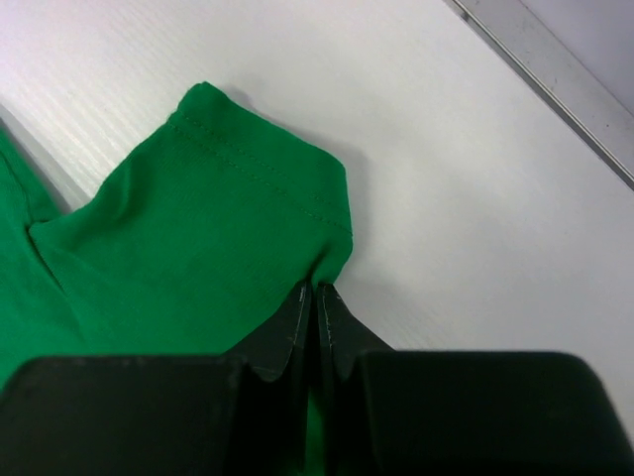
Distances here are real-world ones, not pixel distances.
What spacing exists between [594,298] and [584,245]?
0.072 ft

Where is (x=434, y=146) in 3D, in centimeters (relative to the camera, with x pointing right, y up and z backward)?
(4.8, 3.6, -15.6)

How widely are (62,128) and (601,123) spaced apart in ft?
0.73

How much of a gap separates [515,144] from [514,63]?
0.04 metres

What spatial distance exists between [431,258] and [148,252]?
0.362 feet

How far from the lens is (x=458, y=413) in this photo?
30 mm

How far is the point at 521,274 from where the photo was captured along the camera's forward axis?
0.16 metres

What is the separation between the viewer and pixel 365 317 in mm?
154

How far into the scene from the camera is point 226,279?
5.86 inches

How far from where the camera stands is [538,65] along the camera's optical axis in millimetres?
162

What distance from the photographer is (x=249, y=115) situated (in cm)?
15.1

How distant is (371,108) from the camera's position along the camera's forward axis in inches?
6.12

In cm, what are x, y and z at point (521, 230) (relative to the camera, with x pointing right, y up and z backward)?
(8.4, 0.2, -15.6)

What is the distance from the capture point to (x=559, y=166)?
0.514 feet
